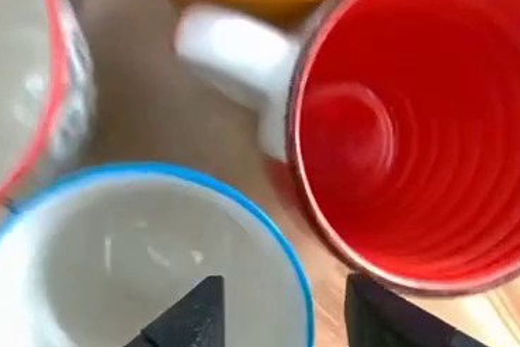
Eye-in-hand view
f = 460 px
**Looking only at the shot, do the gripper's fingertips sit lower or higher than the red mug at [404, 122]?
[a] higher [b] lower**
b

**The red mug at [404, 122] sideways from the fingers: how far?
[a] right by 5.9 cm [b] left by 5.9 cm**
a

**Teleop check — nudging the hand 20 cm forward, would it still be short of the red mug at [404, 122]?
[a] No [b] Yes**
a

